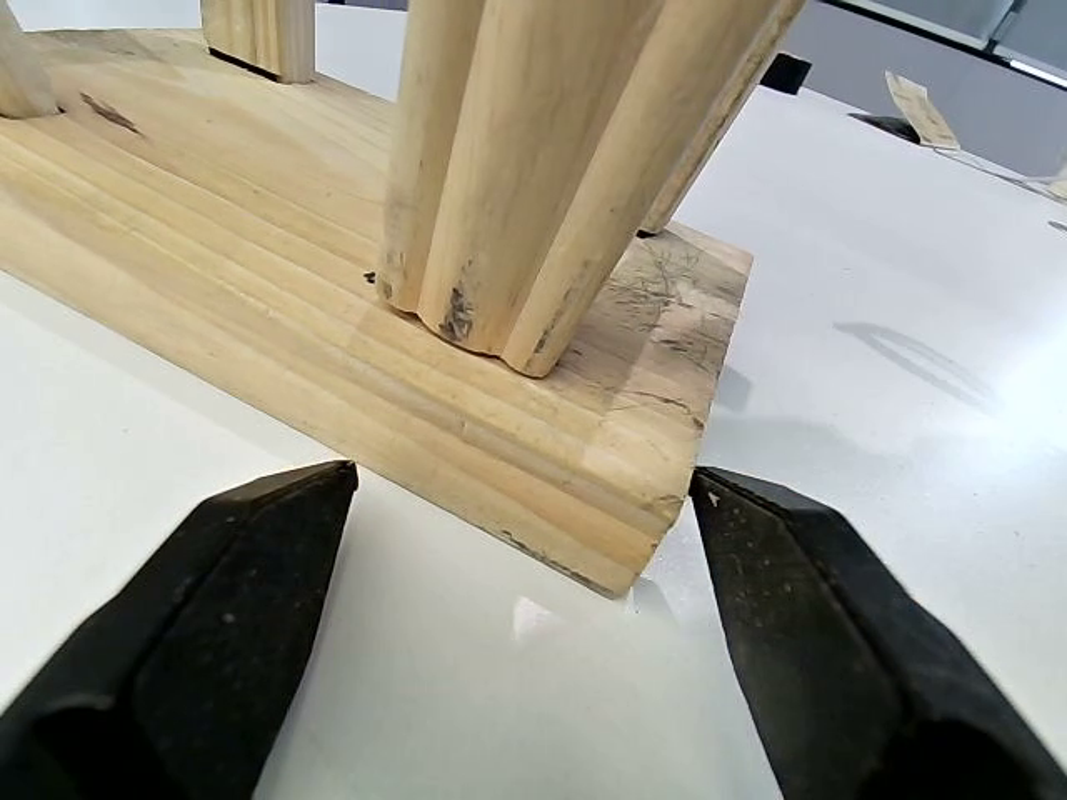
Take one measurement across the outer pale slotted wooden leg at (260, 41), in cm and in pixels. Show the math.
Physical size ≈ 4.0 cm
Opposite edges: (207, 41), (314, 41)
Size in the image = 314 - 207 = 107 px
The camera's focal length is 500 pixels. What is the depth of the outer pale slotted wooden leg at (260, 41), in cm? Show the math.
Depth = focal length · physical size / size in the image = 500 · 4.0 / 107 = 18.7 cm
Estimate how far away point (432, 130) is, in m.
0.090
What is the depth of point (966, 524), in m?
0.149
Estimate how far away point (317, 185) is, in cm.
14.1
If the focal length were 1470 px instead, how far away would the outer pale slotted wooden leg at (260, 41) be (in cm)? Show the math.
Depth = focal length · physical size / size in the image = 1470 · 4.0 / 107 = 55.0 cm
